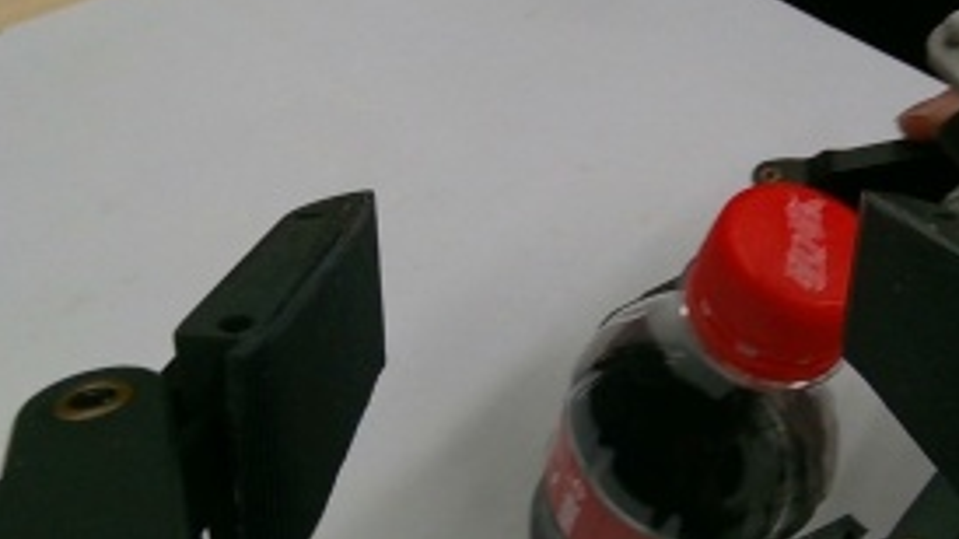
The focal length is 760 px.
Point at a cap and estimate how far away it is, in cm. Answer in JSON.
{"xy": [771, 281], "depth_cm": 12.1}
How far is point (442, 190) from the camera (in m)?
0.364
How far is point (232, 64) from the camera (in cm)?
39.6
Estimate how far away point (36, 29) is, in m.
0.388
